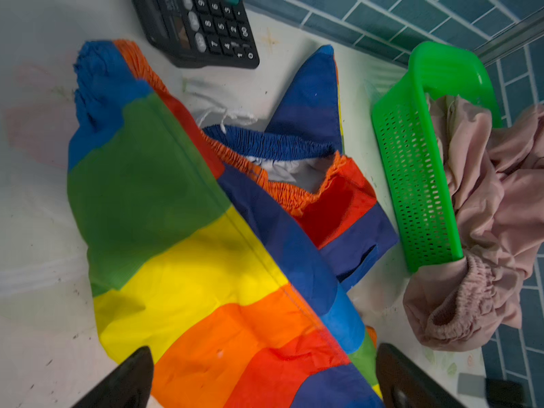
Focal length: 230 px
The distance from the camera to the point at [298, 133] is 312 mm.
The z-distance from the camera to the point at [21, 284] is 169 mm.
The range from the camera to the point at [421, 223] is 367 mm.
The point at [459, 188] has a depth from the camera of 390 mm.
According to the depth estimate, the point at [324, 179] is 253 mm from the camera.
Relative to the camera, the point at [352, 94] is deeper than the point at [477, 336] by 125 mm.
